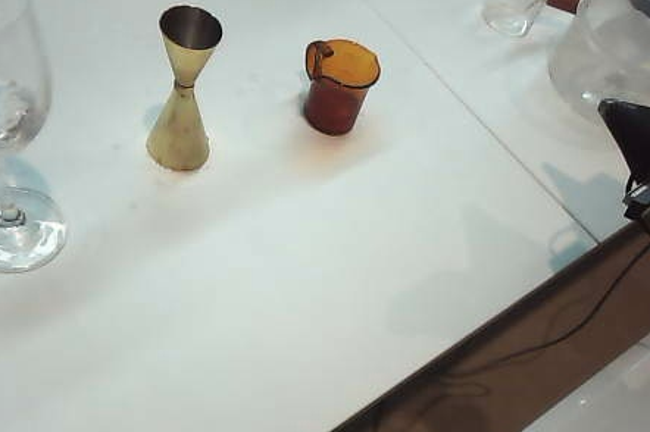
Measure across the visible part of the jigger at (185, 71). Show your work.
Actual span ~ 13.3 cm
Edge pixels: (176, 169), (192, 6)
Apparent span = sqrt((192 - 176)**2 + (169 - 6)**2) = 164 px
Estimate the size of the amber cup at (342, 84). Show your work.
Actual span ~ 7.9 cm
Edge pixels: (342, 40), (342, 132)
Apparent span = 132 - 40 = 92 px
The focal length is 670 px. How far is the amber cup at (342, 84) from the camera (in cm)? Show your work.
Depth = focal length * actual span / apparent span = 670 * 7.9 / 92 = 57.5 cm
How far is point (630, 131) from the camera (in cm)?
54.1
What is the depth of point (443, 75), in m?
0.697
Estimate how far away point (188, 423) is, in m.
0.460
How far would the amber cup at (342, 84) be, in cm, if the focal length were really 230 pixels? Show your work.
Depth = focal length * actual span / apparent span = 230 * 7.9 / 92 = 19.8 cm
